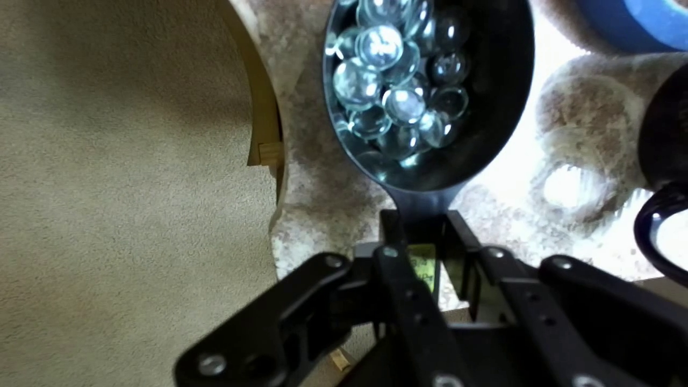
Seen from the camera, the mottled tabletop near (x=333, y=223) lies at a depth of 197 mm.
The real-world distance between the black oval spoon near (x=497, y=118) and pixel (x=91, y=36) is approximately 700 mm.
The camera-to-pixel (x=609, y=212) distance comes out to 222 mm.
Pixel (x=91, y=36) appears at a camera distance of 634 mm.
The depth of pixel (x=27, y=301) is 749 mm.
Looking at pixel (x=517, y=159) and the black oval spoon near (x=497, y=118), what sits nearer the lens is the black oval spoon near (x=497, y=118).
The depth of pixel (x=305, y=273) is 114 mm.
